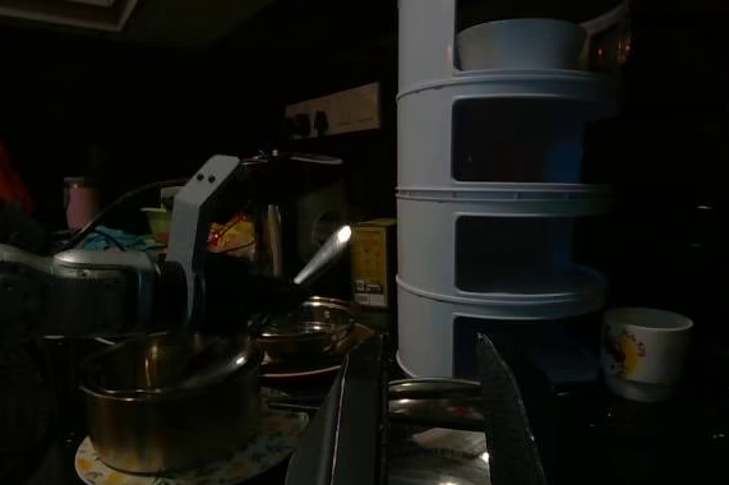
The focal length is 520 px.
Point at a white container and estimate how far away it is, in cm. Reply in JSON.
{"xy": [545, 44], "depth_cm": 48.4}
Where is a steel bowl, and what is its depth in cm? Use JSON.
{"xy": [170, 398], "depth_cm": 37.9}
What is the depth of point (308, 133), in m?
1.111
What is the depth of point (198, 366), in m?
0.430
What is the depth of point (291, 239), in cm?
83.3
